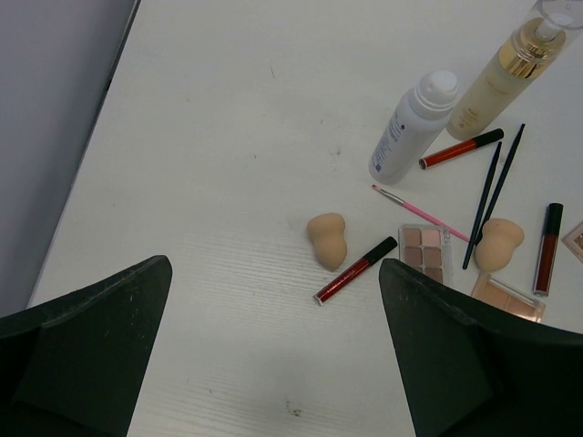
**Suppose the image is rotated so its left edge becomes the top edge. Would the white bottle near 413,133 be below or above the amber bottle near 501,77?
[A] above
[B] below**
[A] above

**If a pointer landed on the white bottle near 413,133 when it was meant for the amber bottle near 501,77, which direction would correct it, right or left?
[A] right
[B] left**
[A] right

